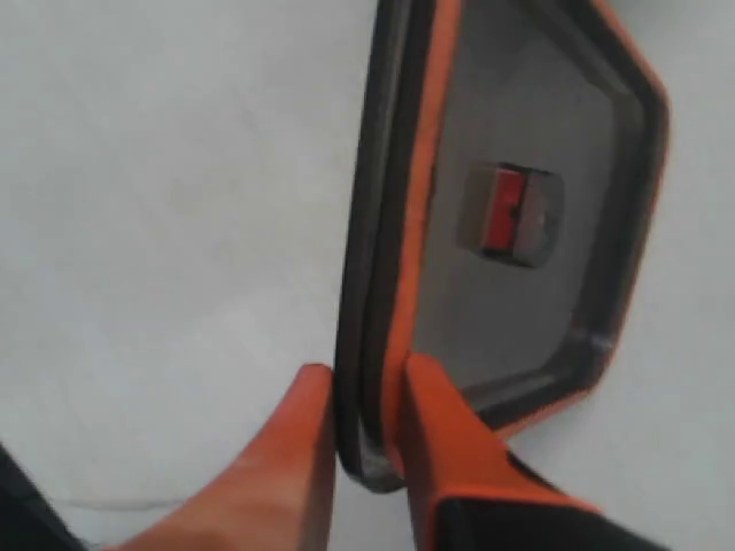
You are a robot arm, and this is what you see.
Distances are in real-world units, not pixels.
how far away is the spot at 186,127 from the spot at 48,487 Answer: 15.9 cm.
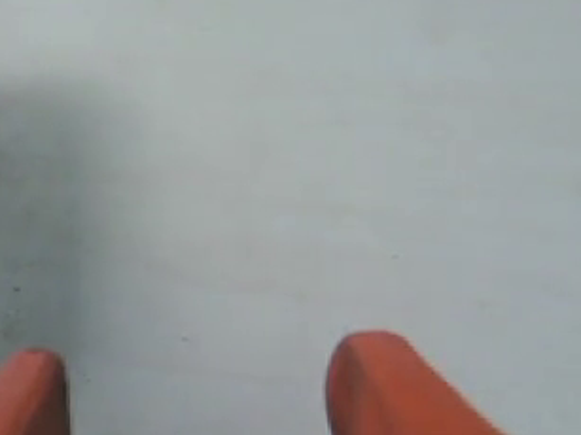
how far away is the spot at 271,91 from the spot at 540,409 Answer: 17.3 cm.
